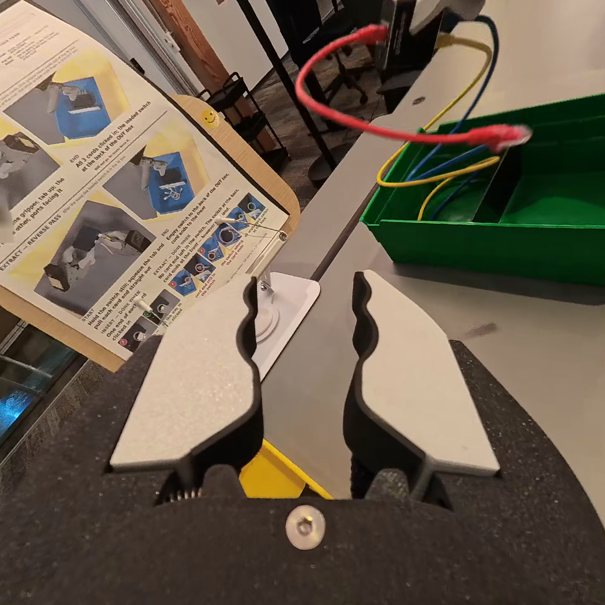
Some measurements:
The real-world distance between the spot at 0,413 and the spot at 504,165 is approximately 150.9 inches.
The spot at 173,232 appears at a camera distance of 16.4 inches.
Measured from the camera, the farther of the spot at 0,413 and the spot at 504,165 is the spot at 0,413.
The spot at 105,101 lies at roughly 15.3 inches from the camera.
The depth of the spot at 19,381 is 116.5 inches.
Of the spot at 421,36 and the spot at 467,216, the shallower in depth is the spot at 421,36.
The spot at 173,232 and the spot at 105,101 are 6.5 inches apart.
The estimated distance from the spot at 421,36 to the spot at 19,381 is 150.9 inches.
